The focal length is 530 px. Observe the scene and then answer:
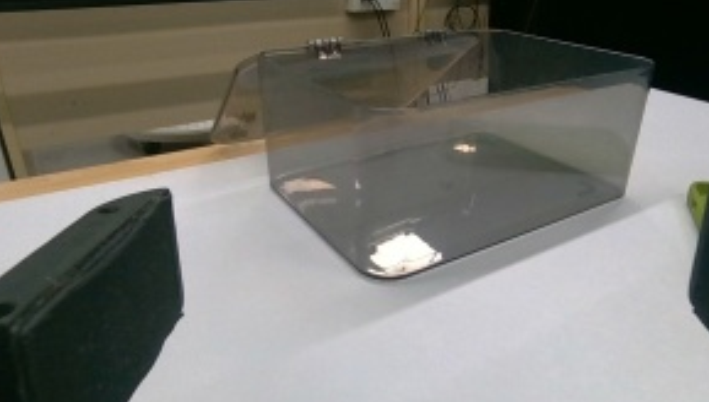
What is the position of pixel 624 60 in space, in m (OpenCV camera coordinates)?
(0.190, -0.099, 0.360)

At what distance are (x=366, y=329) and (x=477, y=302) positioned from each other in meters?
0.060

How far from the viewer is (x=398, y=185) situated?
0.267 m

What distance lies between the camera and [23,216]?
36.5cm

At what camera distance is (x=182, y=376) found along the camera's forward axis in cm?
23.4

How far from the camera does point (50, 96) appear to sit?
51.28 inches

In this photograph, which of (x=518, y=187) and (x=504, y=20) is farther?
(x=504, y=20)

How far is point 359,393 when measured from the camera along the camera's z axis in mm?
223

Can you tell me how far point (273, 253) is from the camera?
322 millimetres

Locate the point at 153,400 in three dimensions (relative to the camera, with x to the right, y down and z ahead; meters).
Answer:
(-0.081, 0.081, 0.223)

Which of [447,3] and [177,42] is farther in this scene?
[447,3]

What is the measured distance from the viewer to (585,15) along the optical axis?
1529mm

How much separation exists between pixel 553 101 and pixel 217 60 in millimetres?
1305

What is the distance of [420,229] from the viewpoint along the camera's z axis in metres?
0.286

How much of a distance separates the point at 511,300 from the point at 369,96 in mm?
220

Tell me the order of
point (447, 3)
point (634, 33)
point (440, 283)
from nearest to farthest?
point (440, 283), point (634, 33), point (447, 3)

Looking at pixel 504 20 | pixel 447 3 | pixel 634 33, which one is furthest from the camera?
pixel 447 3

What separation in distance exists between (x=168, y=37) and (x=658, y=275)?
1.344 meters

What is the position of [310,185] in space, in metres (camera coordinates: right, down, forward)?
(-0.027, -0.010, 0.327)

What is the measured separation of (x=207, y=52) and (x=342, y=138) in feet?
4.219

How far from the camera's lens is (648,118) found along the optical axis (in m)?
0.545

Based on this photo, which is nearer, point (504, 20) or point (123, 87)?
point (123, 87)

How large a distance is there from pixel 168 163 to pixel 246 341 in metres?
0.284
